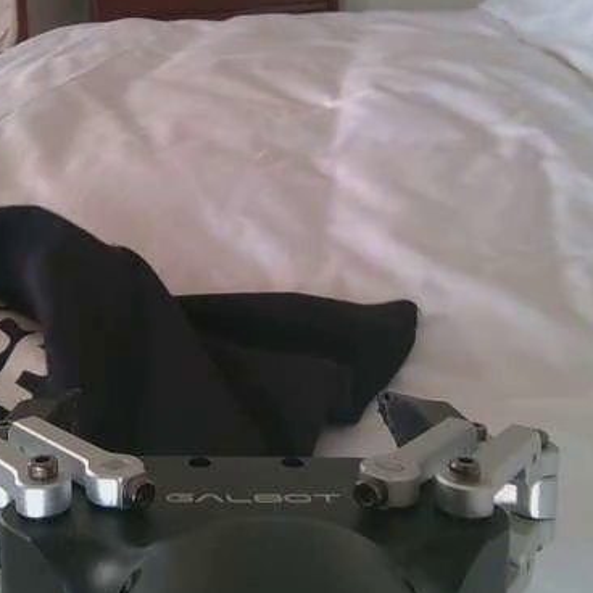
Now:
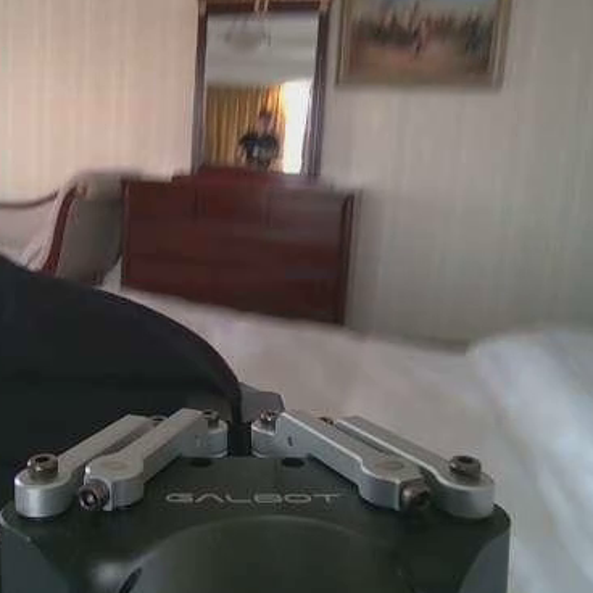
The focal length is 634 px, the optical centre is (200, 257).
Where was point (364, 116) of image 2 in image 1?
out of view
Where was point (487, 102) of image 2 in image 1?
out of view
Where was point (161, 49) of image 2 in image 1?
out of view
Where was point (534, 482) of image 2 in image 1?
[567, 59]
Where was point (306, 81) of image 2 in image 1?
out of view
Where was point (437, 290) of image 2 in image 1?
[436, 3]
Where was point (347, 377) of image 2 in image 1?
[351, 32]
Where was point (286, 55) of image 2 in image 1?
out of view
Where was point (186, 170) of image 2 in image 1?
out of view
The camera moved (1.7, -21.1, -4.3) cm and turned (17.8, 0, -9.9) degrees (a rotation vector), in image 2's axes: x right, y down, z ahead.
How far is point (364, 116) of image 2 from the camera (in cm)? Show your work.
Same point in image 1: out of view, so can't triangulate
Estimated depth ~ 323.0 cm
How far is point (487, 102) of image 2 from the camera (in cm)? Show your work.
Same point in image 1: out of view, so can't triangulate
Estimated depth ~ 304.3 cm
